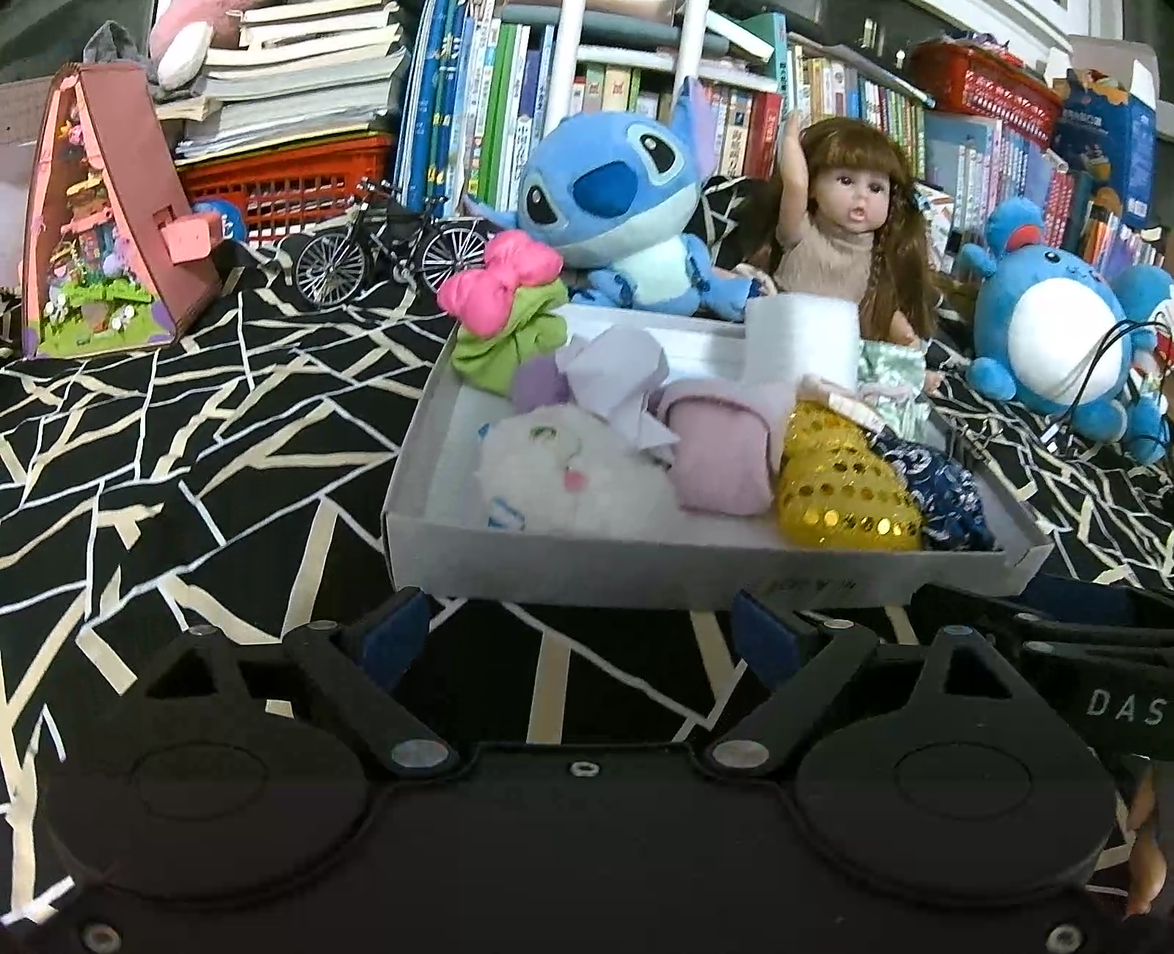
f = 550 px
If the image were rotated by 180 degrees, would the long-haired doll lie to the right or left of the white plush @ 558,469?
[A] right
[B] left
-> [B] left
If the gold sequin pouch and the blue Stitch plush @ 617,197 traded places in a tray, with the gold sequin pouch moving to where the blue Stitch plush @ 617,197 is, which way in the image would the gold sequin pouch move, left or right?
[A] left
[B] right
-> [A] left
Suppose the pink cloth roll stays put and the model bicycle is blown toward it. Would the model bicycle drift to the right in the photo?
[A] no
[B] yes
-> [B] yes
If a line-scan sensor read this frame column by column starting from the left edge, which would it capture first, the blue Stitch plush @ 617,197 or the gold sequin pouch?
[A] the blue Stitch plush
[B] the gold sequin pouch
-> [A] the blue Stitch plush
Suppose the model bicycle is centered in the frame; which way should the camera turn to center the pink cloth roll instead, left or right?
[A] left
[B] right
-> [B] right
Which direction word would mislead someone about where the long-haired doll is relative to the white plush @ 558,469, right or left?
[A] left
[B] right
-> [A] left
